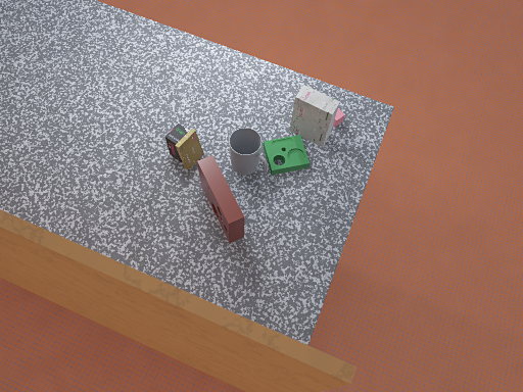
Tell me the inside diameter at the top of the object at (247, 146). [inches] 3.4
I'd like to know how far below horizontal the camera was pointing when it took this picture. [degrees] 64
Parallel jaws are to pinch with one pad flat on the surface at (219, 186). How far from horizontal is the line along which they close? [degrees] 90
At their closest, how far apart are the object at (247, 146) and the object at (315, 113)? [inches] 5.2
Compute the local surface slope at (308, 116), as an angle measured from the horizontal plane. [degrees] 90
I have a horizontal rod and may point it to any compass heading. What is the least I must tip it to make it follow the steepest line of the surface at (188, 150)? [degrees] 78
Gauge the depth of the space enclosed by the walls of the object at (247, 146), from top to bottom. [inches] 4.5
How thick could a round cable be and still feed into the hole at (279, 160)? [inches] 1.4
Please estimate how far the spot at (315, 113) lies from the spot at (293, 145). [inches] 4.9
